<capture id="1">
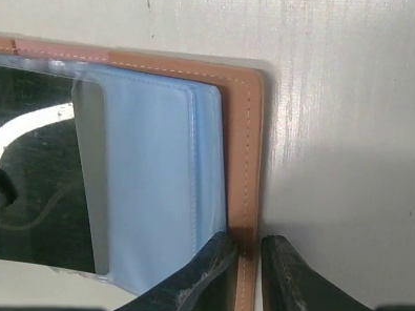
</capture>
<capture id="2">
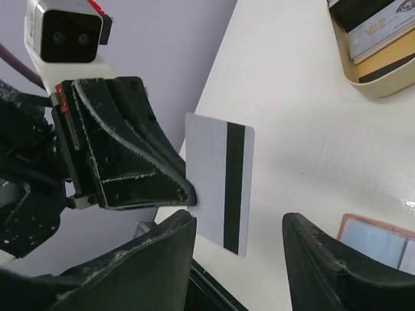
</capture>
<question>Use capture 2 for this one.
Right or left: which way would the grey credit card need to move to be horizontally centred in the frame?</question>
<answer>left</answer>
